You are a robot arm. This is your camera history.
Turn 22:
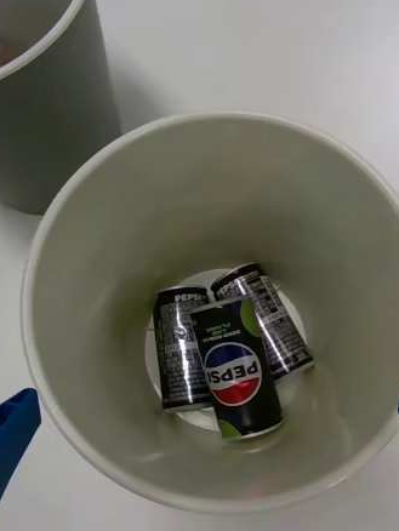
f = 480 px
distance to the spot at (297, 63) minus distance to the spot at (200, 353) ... 17 centimeters.
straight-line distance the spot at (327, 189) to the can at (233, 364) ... 15 centimeters.
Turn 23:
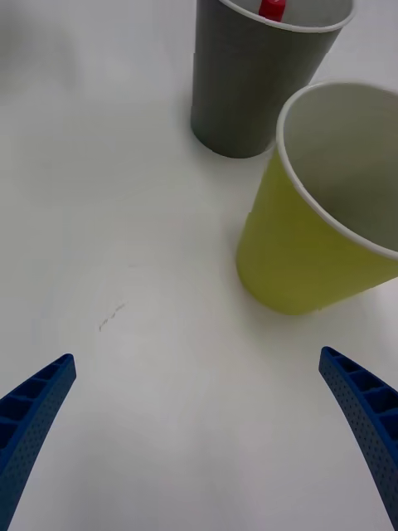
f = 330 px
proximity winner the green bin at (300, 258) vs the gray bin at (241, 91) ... The green bin.
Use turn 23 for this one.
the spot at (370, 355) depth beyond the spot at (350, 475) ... 7 centimeters.
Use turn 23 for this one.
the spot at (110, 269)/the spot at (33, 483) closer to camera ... The spot at (33, 483).
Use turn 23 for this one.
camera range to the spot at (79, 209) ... 46 centimeters.
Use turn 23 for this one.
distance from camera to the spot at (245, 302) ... 45 centimeters.
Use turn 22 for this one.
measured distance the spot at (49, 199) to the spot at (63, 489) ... 27 centimeters.
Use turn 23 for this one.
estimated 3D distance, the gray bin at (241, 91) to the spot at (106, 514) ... 52 centimeters.
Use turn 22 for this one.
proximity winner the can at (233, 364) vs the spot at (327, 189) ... The spot at (327, 189).
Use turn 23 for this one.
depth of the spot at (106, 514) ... 32 centimeters.
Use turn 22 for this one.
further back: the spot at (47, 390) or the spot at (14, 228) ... The spot at (14, 228).
